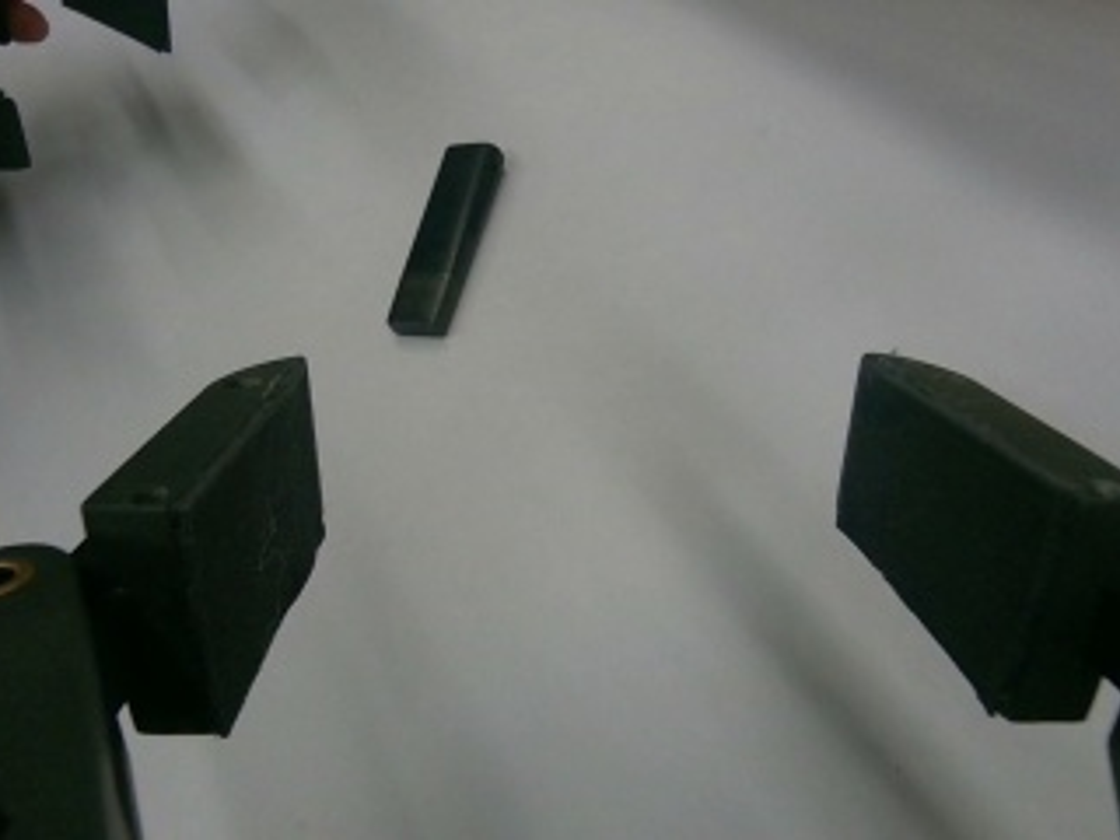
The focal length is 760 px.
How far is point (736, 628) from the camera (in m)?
0.15
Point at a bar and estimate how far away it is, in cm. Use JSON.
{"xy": [446, 239], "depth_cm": 21.1}
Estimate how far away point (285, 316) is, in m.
0.23
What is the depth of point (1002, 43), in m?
0.19
